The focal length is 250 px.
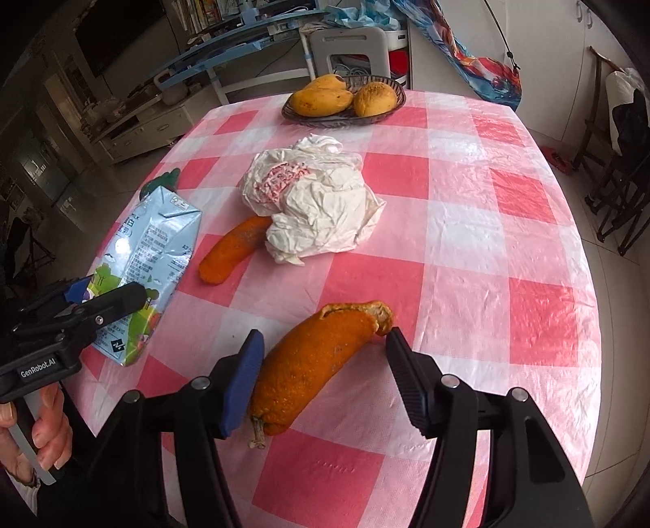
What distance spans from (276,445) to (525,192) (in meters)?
0.248

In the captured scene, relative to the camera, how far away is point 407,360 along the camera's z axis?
88 mm

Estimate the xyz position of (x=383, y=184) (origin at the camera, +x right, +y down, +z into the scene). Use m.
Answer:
(0.044, -0.067, 0.178)

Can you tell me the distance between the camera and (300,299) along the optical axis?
5.64 inches

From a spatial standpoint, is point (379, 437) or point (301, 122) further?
point (301, 122)

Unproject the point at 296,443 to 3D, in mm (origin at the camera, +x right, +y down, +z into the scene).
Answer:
(-14, 85, 102)

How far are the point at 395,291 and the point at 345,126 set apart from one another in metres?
0.191

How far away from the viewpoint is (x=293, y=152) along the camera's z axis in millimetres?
162

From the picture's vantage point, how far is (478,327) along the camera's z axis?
0.370 feet

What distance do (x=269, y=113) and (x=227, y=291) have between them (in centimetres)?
26.0

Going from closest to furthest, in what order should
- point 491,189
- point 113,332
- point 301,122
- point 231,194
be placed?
point 113,332, point 491,189, point 231,194, point 301,122

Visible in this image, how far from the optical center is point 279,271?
156mm

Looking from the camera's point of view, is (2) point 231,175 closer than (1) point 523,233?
No

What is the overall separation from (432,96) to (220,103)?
4.787 ft

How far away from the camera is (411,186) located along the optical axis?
0.563ft

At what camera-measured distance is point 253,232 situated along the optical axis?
0.156 m

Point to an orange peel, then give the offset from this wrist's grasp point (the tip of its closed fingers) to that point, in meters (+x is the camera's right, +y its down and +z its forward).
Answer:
(316, 361), offset (-0.005, 0.001, -0.029)

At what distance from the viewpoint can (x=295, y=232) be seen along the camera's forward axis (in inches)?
5.29
